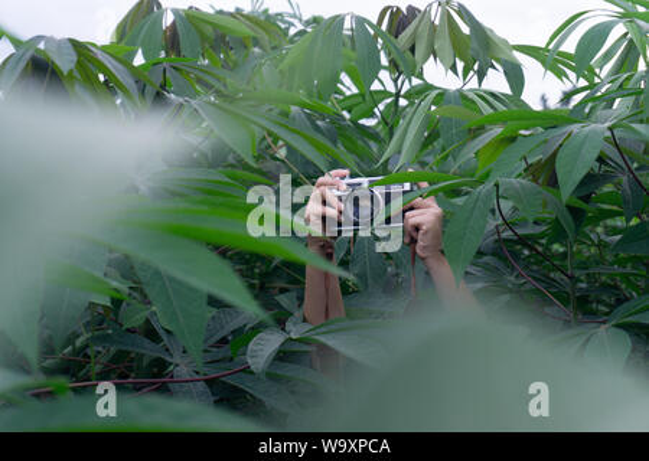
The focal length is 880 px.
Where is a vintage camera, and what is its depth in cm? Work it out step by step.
Pixel: (371, 205)
Edge pixels: (343, 209), (414, 189)
Size in the image = √((414 - 343)² + (209 - 189)²) = 74 px
Actual size ≈ 9.9 cm
Distance = focal length × actual size / size in the image = 880 × 9.9 / 74 = 117.7 cm
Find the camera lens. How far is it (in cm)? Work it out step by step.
Pixel: (362, 206)
Edge pixels: (354, 225), (372, 190)
Size in the image = √((372 - 354)² + (225 - 190)²) = 39 px
Actual size ≈ 5.3 cm
Distance = focal length × actual size / size in the image = 880 × 5.3 / 39 = 119.6 cm
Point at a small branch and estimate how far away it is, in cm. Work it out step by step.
Pixel: (147, 379)
Edge pixels: (29, 394), (248, 368)
Size in the image = √((248 - 29)² + (394 - 368)²) = 221 px
Actual size ≈ 26.3 cm
Distance = focal length × actual size / size in the image = 880 × 26.3 / 221 = 104.7 cm
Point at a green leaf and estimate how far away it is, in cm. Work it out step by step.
Pixel: (182, 262)
Edge pixels: (106, 229), (266, 314)
Size in the image = √((266 - 106)² + (314 - 229)²) = 181 px
Actual size ≈ 12.6 cm
Distance = focal length × actual size / size in the image = 880 × 12.6 / 181 = 61.3 cm
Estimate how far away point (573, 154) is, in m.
1.002
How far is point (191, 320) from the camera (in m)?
0.838
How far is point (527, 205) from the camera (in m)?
1.086
